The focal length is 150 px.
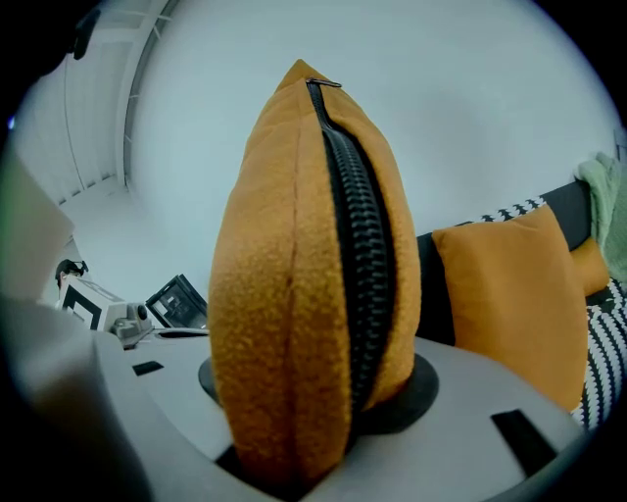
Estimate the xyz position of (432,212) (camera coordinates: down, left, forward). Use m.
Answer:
(-0.118, -0.359, 0.379)

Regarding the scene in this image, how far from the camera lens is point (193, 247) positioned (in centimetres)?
106.4

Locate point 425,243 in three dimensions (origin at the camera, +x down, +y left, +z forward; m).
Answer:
(-0.022, -0.344, 0.401)

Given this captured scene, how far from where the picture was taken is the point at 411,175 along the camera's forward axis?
35.3cm

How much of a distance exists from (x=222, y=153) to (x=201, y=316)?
116.1cm

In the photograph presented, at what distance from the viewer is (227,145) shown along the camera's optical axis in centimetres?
50.2

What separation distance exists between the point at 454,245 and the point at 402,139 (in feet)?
1.021

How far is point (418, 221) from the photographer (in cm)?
41.0

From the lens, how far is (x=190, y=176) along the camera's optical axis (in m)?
0.670

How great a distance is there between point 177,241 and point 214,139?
3.853ft

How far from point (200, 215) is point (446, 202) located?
123.5 cm

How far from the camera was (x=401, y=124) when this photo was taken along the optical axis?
11.42 inches

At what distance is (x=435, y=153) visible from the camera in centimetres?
29.4

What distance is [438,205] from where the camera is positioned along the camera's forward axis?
36.1 cm

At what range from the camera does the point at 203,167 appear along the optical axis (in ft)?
1.987

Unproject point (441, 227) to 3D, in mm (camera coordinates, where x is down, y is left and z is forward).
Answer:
(-73, -403, 389)
